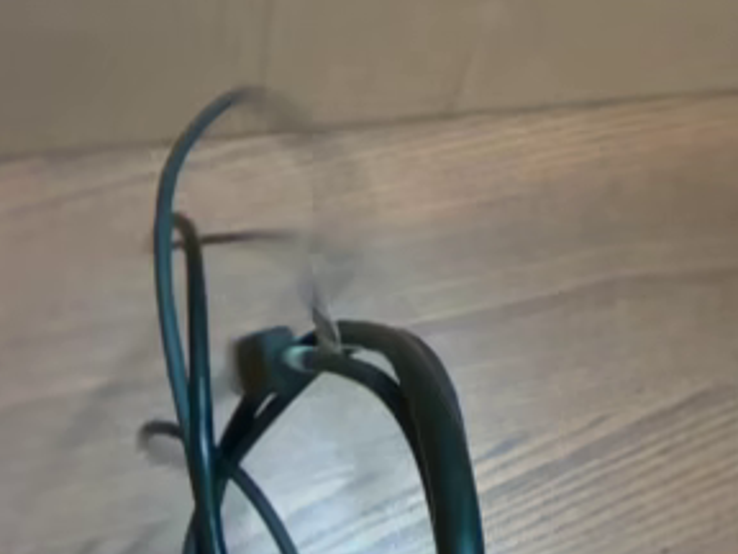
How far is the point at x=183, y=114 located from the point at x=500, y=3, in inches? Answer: 8.8 in
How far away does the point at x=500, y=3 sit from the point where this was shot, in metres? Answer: 0.561 m
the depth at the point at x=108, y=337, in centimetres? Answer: 53.8 cm
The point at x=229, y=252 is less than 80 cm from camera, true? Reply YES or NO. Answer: YES
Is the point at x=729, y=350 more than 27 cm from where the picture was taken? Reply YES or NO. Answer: YES
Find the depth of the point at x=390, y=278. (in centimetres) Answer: 59.0 cm
